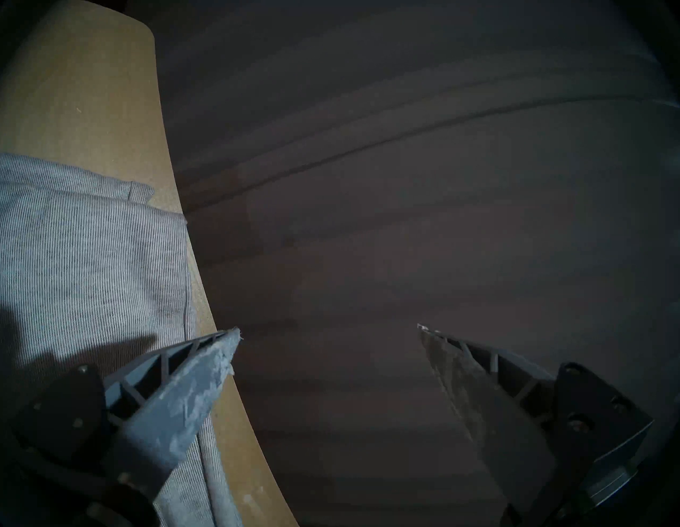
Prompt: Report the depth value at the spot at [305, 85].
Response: about 0.638 m

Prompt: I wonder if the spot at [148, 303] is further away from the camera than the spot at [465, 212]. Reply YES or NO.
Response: NO

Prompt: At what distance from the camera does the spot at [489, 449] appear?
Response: about 0.067 m

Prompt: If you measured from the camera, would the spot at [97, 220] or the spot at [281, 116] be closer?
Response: the spot at [97, 220]

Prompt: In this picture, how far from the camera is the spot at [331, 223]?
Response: about 0.705 m

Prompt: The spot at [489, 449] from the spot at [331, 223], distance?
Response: about 0.662 m

